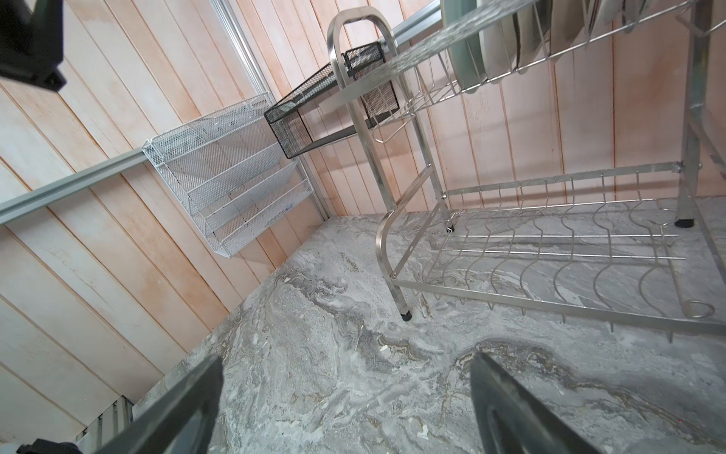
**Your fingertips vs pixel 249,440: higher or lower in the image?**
higher

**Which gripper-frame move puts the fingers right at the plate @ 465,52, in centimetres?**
right by 9.8 cm; up by 11.3 cm; forward by 19.4 cm

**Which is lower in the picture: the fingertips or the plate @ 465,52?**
the fingertips

